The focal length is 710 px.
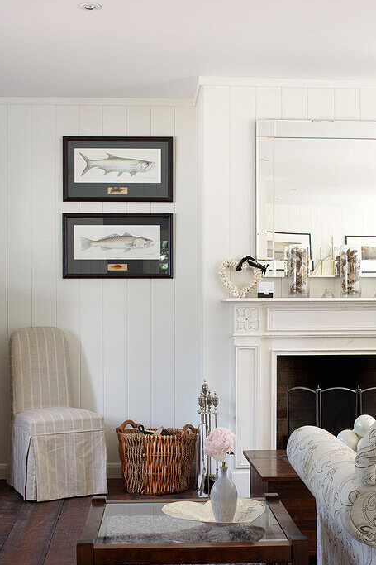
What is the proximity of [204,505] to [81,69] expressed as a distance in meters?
2.90

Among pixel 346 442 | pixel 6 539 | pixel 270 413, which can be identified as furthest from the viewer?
pixel 270 413

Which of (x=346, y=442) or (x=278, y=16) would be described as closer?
(x=346, y=442)

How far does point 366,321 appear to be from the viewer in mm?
4266

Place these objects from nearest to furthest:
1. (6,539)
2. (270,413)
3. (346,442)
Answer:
(346,442), (6,539), (270,413)

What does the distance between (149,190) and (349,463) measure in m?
3.23

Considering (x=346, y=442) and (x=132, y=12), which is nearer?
(x=346, y=442)

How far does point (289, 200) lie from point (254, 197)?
0.22 metres

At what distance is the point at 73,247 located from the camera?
15.6 ft

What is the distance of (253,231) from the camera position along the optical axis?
439 cm

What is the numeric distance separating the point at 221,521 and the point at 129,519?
0.29 metres

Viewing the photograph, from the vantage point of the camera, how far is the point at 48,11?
3400 mm

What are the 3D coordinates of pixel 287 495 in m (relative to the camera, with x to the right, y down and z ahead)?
(0.43, 0.91, 2.99)

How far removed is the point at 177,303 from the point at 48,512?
163 centimetres

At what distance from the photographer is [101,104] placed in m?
4.84

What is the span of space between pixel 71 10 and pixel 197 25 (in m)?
0.62

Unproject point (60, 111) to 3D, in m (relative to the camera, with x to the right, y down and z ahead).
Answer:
(-0.85, -1.13, 4.83)

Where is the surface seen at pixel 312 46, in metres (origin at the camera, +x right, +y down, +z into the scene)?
(0.66, -1.25, 3.90)

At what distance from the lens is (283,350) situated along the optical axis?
167 inches

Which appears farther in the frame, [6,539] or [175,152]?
[175,152]

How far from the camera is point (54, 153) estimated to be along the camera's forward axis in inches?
189

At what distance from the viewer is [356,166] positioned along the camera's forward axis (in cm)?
448

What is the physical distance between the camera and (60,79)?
4431mm
